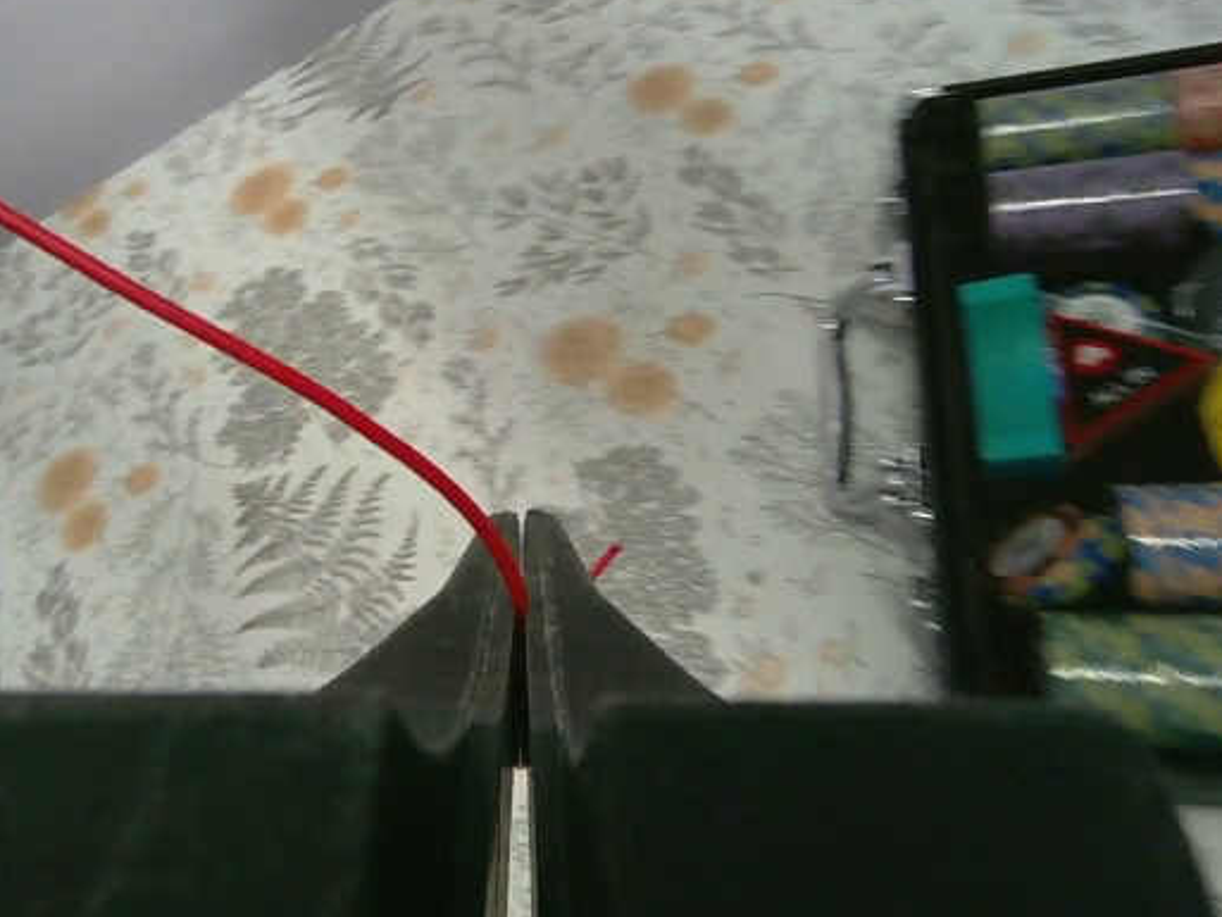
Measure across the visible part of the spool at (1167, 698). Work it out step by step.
Real size ≈ 3.7 cm
Opposite edges: (1167, 615), (1167, 746)
Size in the image = 746 - 615 = 131 px
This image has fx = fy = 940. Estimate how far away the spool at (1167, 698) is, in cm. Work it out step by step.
Depth = focal length * real size / size in the image = 940 * 3.7 / 131 = 26.5 cm
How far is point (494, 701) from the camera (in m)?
0.079
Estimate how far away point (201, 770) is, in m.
0.032
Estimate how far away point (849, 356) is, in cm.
40.4
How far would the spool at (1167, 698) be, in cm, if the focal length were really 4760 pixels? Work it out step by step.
Depth = focal length * real size / size in the image = 4760 * 3.7 / 131 = 134.4 cm
